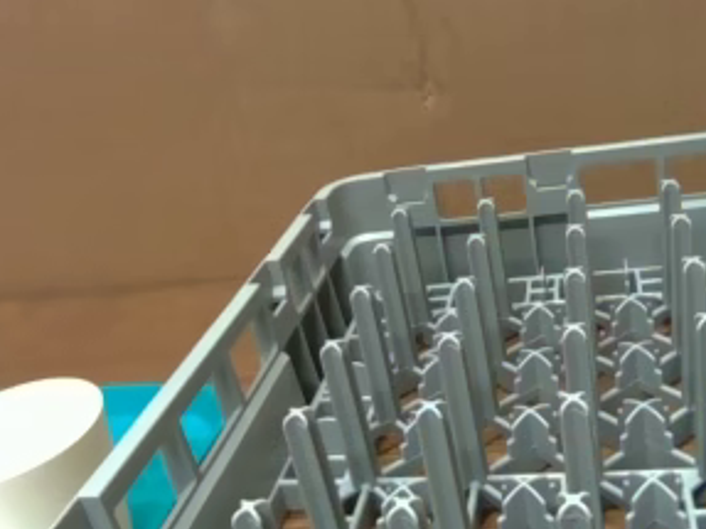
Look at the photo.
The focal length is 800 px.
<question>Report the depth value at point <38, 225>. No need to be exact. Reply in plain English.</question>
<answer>The estimated depth of point <38, 225> from the camera is 725 millimeters.</answer>
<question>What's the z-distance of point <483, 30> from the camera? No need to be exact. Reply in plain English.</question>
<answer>Point <483, 30> sits 563 millimeters from the camera.</answer>
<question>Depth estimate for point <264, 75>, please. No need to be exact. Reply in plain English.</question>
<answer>Measured from the camera, point <264, 75> is 617 millimeters away.</answer>
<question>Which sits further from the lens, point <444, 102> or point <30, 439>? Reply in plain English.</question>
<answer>Out of point <30, 439> and point <444, 102>, the one further from the camera is point <444, 102>.</answer>
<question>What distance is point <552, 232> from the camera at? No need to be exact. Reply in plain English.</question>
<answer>The range from the camera to point <552, 232> is 454 millimeters.</answer>
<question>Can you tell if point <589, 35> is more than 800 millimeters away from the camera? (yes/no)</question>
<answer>no</answer>
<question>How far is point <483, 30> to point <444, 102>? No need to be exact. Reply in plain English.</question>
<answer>The Euclidean distance from point <483, 30> to point <444, 102> measures 58 millimeters.</answer>
